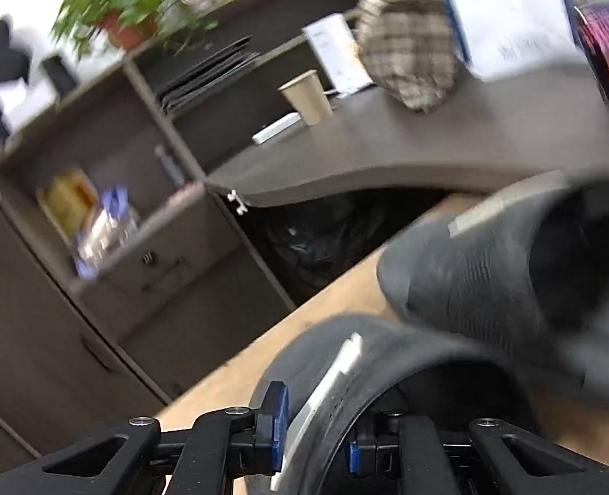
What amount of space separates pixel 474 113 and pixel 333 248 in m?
0.775

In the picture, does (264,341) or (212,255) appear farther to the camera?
(212,255)

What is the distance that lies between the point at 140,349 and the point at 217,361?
0.201 m

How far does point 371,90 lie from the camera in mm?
819

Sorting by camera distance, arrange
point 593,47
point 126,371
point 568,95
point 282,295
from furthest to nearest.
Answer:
point 282,295, point 126,371, point 568,95, point 593,47

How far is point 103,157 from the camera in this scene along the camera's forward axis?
1121 millimetres

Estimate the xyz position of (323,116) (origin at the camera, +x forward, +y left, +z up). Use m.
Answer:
(0.814, -0.035, 0.253)

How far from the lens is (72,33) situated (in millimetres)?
880

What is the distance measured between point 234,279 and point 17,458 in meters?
0.760

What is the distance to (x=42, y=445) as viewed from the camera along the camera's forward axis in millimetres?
921

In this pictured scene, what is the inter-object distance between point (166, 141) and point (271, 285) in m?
0.508

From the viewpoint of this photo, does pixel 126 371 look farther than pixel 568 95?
Yes

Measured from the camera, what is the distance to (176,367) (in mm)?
1030

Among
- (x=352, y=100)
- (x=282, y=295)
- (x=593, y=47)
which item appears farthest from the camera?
(x=282, y=295)

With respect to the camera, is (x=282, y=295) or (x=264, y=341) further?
(x=282, y=295)

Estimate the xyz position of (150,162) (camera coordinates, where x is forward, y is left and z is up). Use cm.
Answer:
(117.1, 43.6, 24.6)

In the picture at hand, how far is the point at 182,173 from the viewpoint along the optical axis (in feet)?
3.821

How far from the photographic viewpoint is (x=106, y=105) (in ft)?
3.588

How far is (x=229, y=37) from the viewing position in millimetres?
1188

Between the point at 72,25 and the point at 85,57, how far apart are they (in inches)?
3.73

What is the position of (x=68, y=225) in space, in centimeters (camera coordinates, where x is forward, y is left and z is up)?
(106.9, 64.4, 7.1)

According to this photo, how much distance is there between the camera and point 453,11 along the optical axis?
1.378 feet

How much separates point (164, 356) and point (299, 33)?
1.032 m
